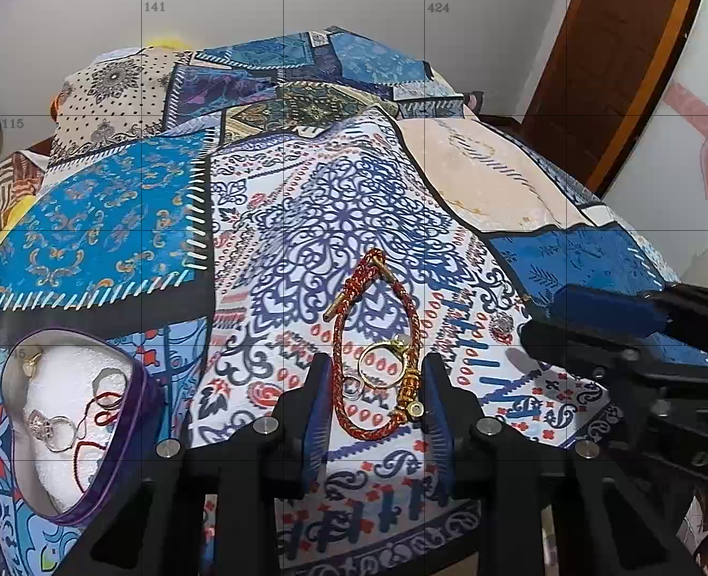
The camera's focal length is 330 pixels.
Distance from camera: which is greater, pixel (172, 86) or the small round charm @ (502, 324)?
pixel (172, 86)

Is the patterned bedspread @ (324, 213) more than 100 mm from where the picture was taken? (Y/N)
Y

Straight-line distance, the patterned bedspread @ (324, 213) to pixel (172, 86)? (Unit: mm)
approximately 493 mm

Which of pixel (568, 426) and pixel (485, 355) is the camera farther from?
pixel (485, 355)

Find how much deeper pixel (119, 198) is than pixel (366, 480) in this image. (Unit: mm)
approximately 119 mm

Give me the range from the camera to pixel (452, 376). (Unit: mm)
approximately 128 mm

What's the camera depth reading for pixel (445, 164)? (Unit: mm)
approximately 265 mm

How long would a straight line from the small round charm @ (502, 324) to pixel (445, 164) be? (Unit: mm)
approximately 171 mm

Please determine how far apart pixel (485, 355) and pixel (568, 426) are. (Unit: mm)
approximately 50 mm

